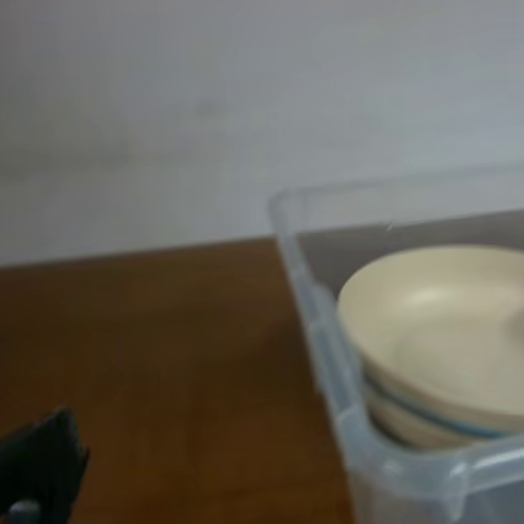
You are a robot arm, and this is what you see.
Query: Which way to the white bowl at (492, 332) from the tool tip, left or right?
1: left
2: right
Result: 2
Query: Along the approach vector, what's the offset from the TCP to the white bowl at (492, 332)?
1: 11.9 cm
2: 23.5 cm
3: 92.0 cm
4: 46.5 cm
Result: 2
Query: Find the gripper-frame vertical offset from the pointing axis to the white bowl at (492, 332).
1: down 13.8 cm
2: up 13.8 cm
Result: 1
